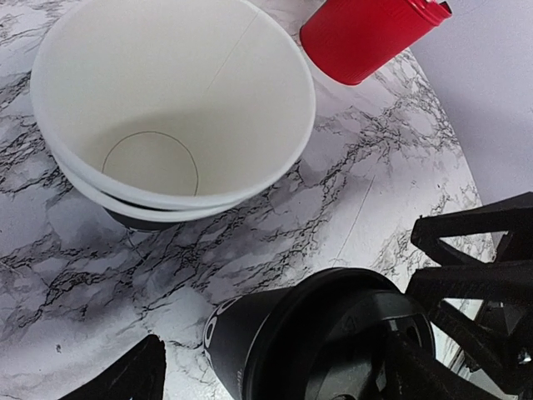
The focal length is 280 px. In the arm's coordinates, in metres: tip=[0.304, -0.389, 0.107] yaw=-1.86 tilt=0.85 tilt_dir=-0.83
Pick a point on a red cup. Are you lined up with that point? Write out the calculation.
Red cup: pixel (351, 37)
Spot straight below the gripper: (274, 351)
Error right in the image: about 0.122 m
Error up in the image: about 0.265 m
Image right, in the arm's axes = (cos(yaw), sin(yaw)) = (cos(-1.86), sin(-1.86)) = (-0.285, -0.958)
Image up, in the arm's axes = (-sin(yaw), cos(yaw)) = (0.958, -0.285)
Move = error right * image right + error up * image up = 0.122 * (-0.285, -0.958) + 0.265 * (0.958, -0.285) = (0.219, -0.192) m
Goal = tip + move = (0.304, -0.389) + (0.219, -0.192) = (0.523, -0.581) m
Length of the move = sqrt(0.219^2 + (-0.192)^2) = 0.291 m
Lined up (within 0.02 m)? 0.291 >= 0.02, so no
